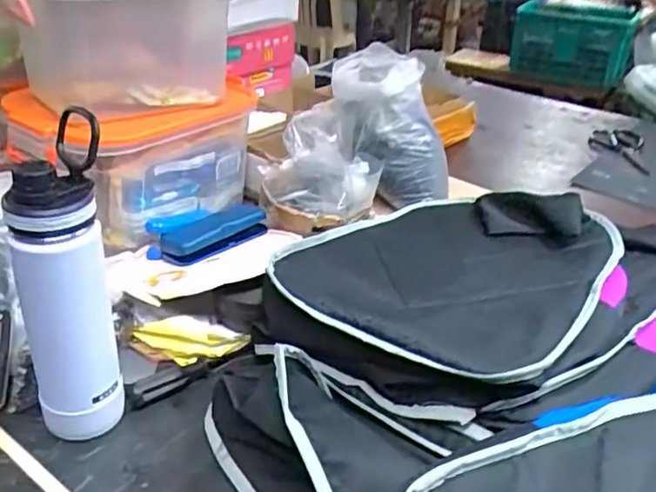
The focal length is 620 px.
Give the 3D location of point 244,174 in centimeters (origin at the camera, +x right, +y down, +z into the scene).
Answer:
(-13.6, -11.6, 99.7)

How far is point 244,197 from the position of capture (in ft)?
3.317

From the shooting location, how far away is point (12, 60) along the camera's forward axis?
91.5 cm

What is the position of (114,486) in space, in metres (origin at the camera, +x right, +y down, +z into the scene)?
(-0.193, 0.217, 0.555)

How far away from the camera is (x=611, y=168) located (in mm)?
1194

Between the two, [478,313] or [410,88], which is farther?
[410,88]

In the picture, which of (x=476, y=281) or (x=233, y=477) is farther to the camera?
(x=476, y=281)

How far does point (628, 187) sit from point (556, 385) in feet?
2.343

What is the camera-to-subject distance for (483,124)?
140.7 centimetres

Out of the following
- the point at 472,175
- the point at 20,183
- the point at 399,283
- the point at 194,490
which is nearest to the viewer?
the point at 20,183

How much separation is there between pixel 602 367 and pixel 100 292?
0.456 m

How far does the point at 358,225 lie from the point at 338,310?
0.768 feet

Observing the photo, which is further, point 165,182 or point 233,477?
point 165,182

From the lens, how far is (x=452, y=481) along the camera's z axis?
37.5cm

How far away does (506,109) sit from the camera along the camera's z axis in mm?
1476

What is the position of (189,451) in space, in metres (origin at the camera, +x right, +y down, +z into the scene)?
(-0.131, 0.194, 0.581)

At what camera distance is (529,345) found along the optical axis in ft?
1.732

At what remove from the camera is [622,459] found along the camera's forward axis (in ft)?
1.451

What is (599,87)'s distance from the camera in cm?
263.5

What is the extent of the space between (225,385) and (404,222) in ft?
1.126

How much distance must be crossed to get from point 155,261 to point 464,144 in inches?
28.68

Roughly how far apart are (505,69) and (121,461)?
8.514 ft

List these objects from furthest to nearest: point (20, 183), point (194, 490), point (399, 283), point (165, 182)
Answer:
point (165, 182) → point (399, 283) → point (194, 490) → point (20, 183)
